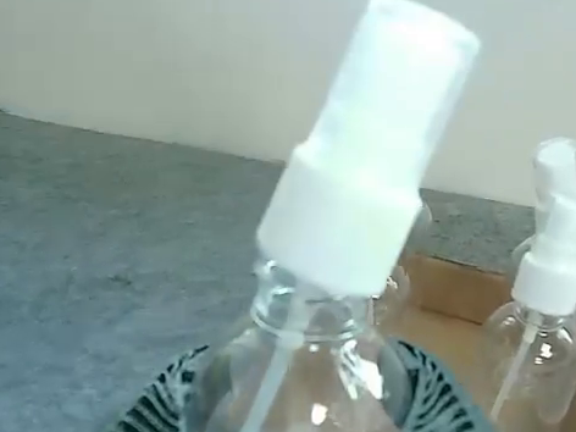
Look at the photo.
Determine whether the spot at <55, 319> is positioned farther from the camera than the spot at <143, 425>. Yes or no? Yes.
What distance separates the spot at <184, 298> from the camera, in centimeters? 37.9
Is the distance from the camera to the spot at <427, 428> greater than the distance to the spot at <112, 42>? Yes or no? No.
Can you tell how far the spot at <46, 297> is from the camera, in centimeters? 39.2
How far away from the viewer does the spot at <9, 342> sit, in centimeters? 35.7
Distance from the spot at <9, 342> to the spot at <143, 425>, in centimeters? 31.5
